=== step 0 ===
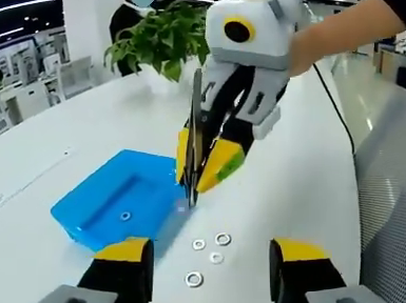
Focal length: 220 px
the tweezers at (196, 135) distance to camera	18.7 centimeters
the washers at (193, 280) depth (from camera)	20.5 centimeters
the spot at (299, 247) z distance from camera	9.1 centimeters
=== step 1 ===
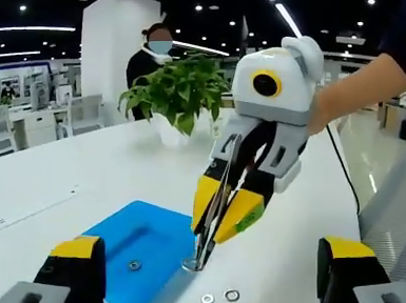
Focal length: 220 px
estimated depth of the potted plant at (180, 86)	69.1 centimeters
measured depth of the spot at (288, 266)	26.4 centimeters
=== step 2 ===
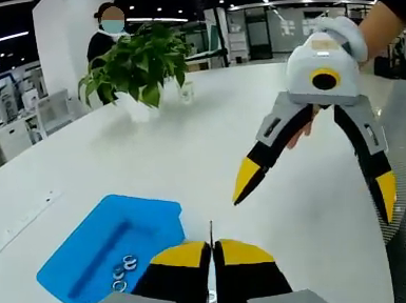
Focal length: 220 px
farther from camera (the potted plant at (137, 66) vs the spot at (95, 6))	the spot at (95, 6)
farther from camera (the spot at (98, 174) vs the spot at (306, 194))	the spot at (98, 174)
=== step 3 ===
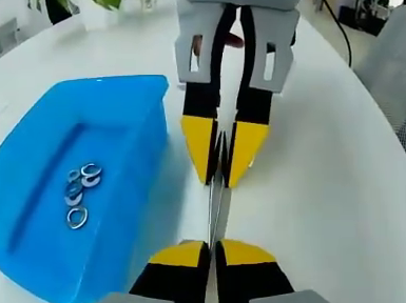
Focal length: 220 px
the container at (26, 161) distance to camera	14.5 centimeters
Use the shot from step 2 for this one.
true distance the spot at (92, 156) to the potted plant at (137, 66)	29.2 centimeters
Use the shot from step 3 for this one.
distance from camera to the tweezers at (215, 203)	14.8 centimeters
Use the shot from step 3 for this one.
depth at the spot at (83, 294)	6.8 centimeters
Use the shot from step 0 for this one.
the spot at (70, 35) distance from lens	280.1 centimeters
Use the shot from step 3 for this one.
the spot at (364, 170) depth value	15.7 centimeters
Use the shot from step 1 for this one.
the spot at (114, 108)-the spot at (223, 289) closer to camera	the spot at (223, 289)
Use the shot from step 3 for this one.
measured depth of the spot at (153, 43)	38.1 centimeters
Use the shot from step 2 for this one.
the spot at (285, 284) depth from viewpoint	6.4 centimeters
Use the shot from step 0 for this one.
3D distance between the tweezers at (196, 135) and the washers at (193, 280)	15.0 centimeters
